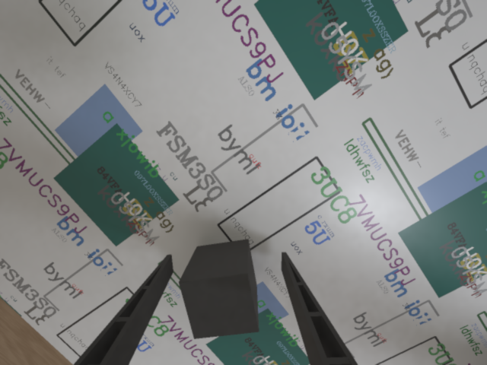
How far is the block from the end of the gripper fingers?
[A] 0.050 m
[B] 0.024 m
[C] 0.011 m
[B]

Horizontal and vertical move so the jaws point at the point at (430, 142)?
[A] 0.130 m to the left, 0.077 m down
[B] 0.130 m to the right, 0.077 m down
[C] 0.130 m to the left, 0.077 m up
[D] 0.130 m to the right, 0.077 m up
[D]

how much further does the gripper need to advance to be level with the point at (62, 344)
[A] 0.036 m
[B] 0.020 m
[B]

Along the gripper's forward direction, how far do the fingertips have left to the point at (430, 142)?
0.010 m

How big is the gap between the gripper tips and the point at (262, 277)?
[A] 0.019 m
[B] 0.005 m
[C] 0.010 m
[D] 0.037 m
[D]

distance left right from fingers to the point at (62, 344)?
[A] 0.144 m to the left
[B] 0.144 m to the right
[A]

